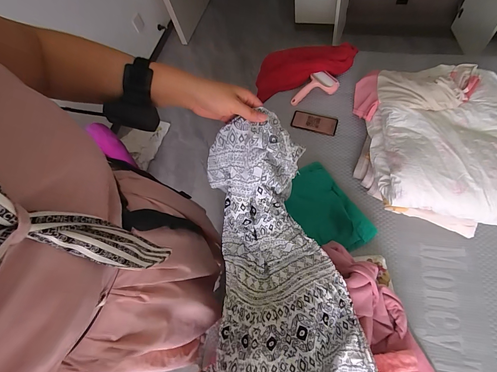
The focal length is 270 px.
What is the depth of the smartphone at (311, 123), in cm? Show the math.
Edges: (292, 118), (336, 127)
Real size across the line of sight: about 16.3 cm
Size in the image = sqrt((336 - 292)^2 + (127 - 118)^2) = 45 px
Depth = focal length * real size / size in the image = 270 * 16.3 / 45 = 97.8 cm
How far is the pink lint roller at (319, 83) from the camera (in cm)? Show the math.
Edges: (291, 99), (339, 84)
Real size across the line of sight: about 18.9 cm
Size in the image = sqrt((339 - 291)^2 + (99 - 84)^2) = 50 px
Depth = focal length * real size / size in the image = 270 * 18.9 / 50 = 102.1 cm
